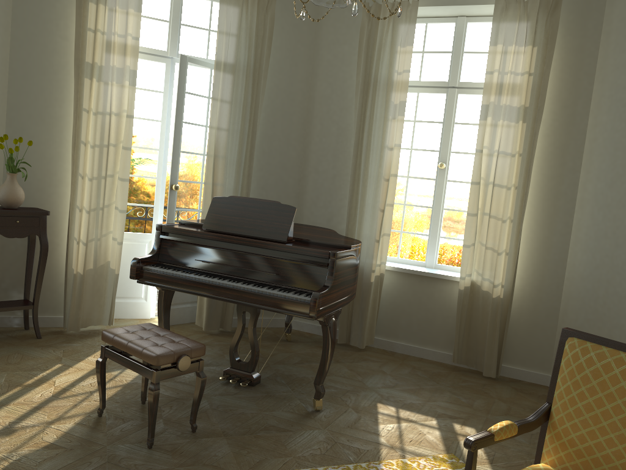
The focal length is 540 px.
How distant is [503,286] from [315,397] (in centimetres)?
209

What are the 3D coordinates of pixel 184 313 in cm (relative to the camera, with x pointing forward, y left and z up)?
(568, 134, -82)

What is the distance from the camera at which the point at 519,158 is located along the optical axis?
4776 millimetres

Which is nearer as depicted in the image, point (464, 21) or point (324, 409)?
point (324, 409)

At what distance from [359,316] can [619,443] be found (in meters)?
3.45

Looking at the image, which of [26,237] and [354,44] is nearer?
[26,237]

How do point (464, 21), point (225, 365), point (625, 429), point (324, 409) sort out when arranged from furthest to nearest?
point (464, 21)
point (225, 365)
point (324, 409)
point (625, 429)

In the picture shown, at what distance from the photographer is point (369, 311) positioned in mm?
5349

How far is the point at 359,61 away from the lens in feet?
17.5

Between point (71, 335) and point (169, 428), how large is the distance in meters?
2.05

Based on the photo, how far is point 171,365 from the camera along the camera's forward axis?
310cm

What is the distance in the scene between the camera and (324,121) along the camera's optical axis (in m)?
5.70

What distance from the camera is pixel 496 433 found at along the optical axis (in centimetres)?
211

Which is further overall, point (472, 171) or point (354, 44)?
point (354, 44)

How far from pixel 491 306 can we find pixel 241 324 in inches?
89.2

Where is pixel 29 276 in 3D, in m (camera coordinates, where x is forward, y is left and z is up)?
(4.85, 2.53, -0.37)

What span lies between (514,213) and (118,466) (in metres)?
3.71

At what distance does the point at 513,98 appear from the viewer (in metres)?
4.77

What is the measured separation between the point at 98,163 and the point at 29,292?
4.30 feet

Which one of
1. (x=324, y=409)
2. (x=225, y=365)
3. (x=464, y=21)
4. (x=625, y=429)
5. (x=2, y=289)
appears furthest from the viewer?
(x=464, y=21)

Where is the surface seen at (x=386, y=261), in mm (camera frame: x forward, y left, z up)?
(5321, -717, -261)

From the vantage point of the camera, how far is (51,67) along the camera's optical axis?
484cm

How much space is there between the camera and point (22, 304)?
4687 mm
